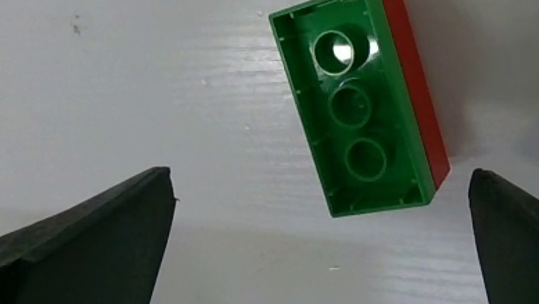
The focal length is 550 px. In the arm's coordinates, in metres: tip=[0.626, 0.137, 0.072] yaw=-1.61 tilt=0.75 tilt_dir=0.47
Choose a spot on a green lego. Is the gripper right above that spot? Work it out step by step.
Green lego: at (336, 45)
Spot straight below the gripper: (341, 165)
Error right in the picture ≈ 0.000 m
Error up in the picture ≈ 0.036 m
Picture right, in the arm's axes = (cos(yaw), sin(yaw)) = (cos(-1.61), sin(-1.61)) = (-0.039, -0.999)
Picture up, in the arm's axes = (-sin(yaw), cos(yaw)) = (0.999, -0.039)
Move = error right · picture right + error up · picture up = 0.000 · (-0.039, -0.999) + 0.036 · (0.999, -0.039) = (0.036, -0.001) m
New position = tip + move = (0.626, 0.137) + (0.036, -0.001) = (0.662, 0.136) m
Distance to move = √(0.036² + (-0.001)²) = 0.036 m
Lined up (within 0.02 m)? 0.036 ≥ 0.02, so no
